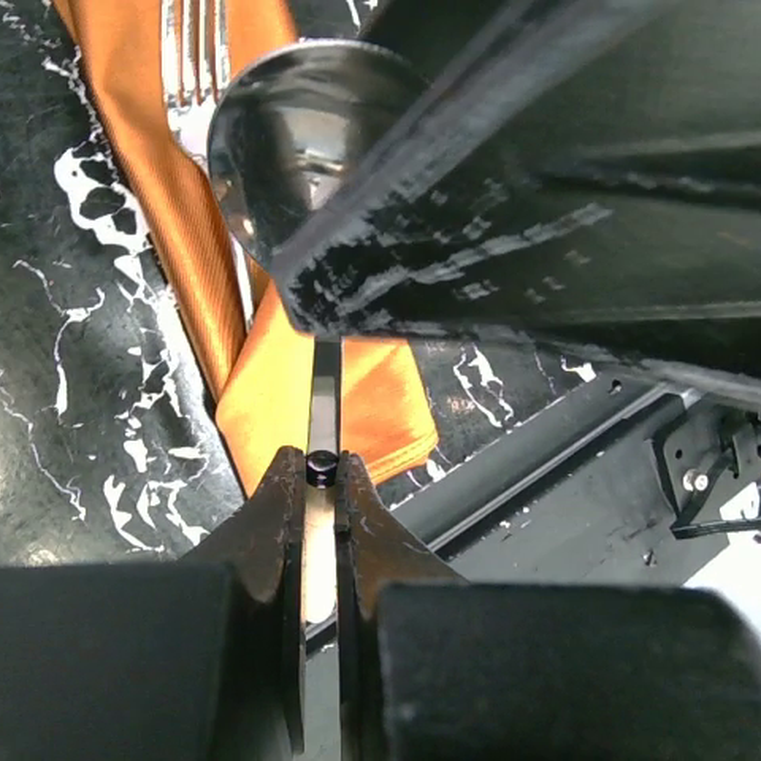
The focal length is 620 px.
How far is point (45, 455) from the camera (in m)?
0.241
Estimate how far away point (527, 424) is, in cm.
33.3
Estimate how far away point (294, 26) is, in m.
0.249
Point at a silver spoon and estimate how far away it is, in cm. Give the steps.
Location: (302, 135)
Edges: (221, 207), (368, 44)
Span in pixels = sqrt((368 - 221)^2 + (207 - 44)^2) = 219 px
Physical span ≈ 3.2 cm
Distance = focal length * physical span / span in pixels = 620 * 3.2 / 219 = 9.1 cm
